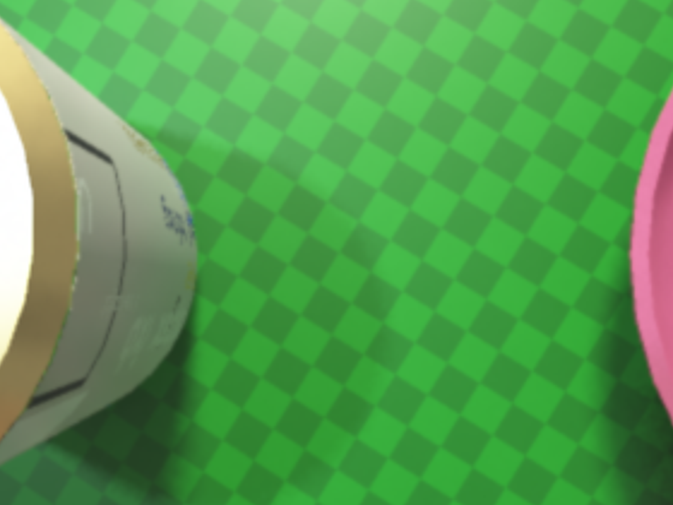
Q1. If I'm looking through this camera, how far away is the spot at column 582, row 414? Give it in centimetres. Round it.
A1. 21 centimeters

Q2. Range to the spot at column 477, row 354? Give it in centimetres. Round it.
A2. 21 centimeters

Q3. depth from camera for the spot at column 431, row 361
Give it in centimetres. Round it.
A3. 21 centimeters

Q4. How far away does the spot at column 614, row 434 sit from the point where this was shot? Give it in centimetres. Round it.
A4. 21 centimeters

Q5. So how far is the spot at column 477, row 354 from the spot at column 320, row 109? Give it in centimetres. Round it.
A5. 7 centimeters

Q6. How far does the spot at column 320, row 109 lie from the point of view of this shot? Give it in centimetres. Round it.
A6. 21 centimeters

Q7. what is distance between the spot at column 431, row 361 and the spot at column 614, row 434
Give it in centimetres. Round it.
A7. 4 centimeters

